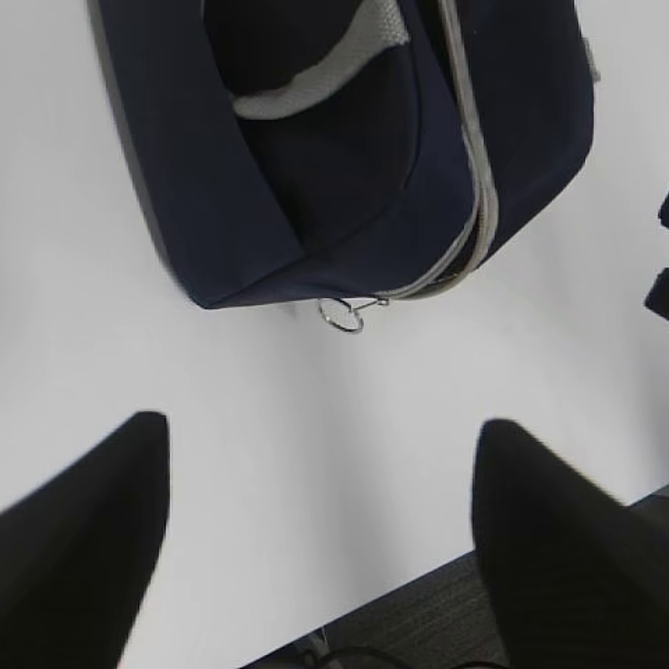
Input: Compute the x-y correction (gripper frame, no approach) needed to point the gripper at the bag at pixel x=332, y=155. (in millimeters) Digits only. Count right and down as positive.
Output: (2, -34)
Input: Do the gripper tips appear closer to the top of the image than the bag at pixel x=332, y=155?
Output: no
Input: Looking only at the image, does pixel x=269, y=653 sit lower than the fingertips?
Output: yes
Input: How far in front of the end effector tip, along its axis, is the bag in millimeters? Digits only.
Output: 164
